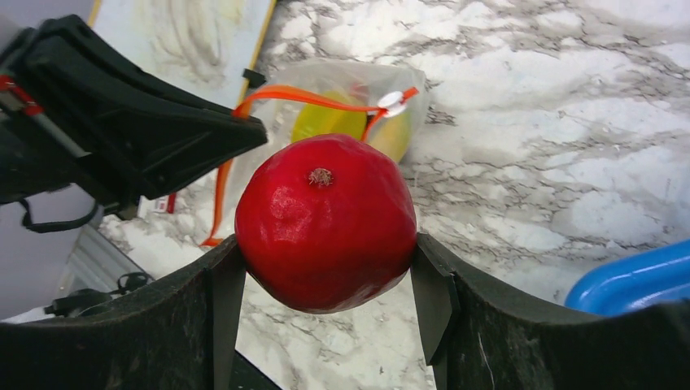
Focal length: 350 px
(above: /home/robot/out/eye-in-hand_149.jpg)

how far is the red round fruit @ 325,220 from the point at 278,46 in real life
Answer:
49.7 centimetres
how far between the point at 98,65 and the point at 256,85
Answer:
34.5 centimetres
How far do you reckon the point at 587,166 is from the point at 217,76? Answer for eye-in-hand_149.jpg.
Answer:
47.3 centimetres
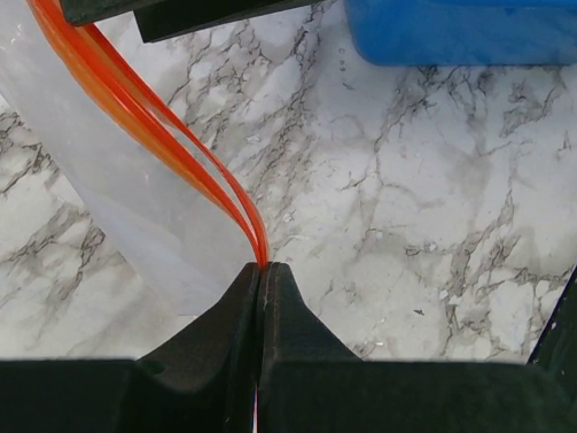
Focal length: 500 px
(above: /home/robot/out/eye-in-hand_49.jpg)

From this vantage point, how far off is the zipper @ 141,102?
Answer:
14.1 centimetres
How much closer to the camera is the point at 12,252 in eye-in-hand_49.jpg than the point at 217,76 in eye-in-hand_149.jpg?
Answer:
18.0 centimetres
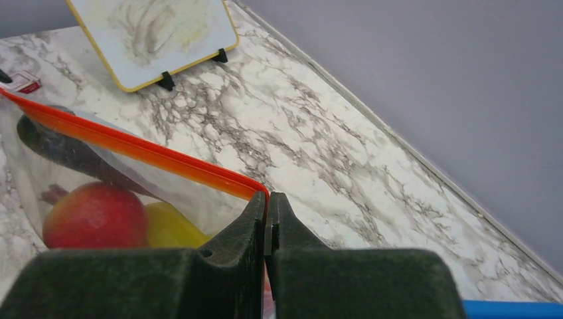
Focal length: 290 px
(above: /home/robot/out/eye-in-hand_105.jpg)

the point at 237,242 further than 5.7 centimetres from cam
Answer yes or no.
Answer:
yes
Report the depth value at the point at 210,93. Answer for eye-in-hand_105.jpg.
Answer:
59.3 centimetres
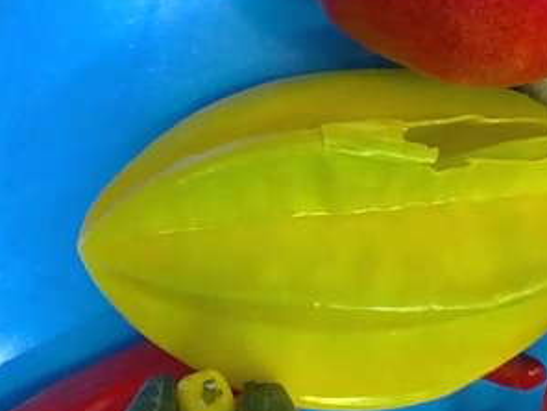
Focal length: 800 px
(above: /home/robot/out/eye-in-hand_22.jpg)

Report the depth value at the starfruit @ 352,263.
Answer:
13.4 centimetres
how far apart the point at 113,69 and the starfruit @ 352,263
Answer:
6.4 centimetres
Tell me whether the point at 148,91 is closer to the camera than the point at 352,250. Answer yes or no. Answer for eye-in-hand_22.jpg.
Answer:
no
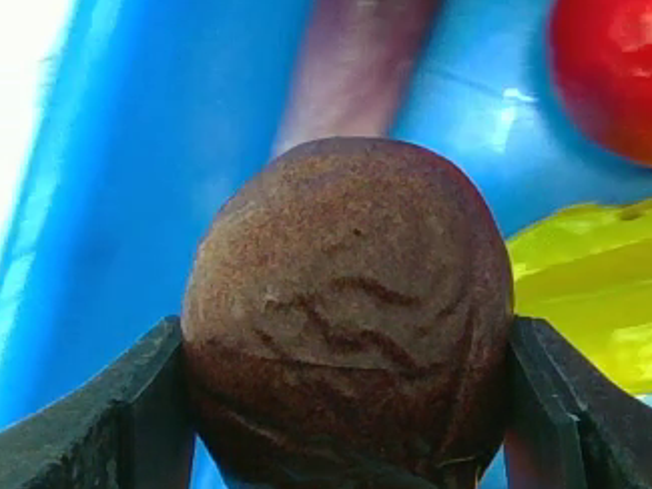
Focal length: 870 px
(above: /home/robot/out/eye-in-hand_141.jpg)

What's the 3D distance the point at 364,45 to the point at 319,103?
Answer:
2.3 centimetres
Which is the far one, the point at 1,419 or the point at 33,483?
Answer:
the point at 1,419
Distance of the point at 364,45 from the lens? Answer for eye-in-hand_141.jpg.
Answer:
26.2 centimetres
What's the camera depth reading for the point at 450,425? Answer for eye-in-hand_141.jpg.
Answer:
12.0 centimetres
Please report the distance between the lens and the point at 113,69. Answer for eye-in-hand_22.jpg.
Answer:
16.2 centimetres
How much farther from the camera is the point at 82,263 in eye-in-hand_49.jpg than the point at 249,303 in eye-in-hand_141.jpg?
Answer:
21.3 centimetres
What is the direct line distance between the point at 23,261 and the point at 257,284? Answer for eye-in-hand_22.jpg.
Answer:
5.8 centimetres
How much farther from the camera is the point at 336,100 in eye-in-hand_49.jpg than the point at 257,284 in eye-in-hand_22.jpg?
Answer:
28.3 centimetres
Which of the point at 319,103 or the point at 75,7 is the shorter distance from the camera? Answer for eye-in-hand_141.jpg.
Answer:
the point at 75,7
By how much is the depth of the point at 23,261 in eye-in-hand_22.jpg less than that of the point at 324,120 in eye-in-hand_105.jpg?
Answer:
47.3 centimetres
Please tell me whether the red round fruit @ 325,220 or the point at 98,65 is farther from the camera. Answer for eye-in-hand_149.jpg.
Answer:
the point at 98,65
